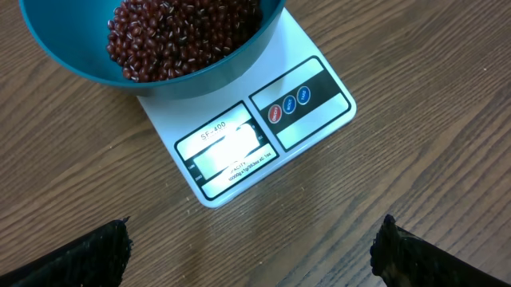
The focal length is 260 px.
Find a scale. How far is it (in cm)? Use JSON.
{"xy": [235, 131], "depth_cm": 21.2}
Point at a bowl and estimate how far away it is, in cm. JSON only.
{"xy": [66, 23], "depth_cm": 17.4}
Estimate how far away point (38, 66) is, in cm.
25.8
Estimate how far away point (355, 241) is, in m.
0.207
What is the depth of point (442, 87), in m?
0.229
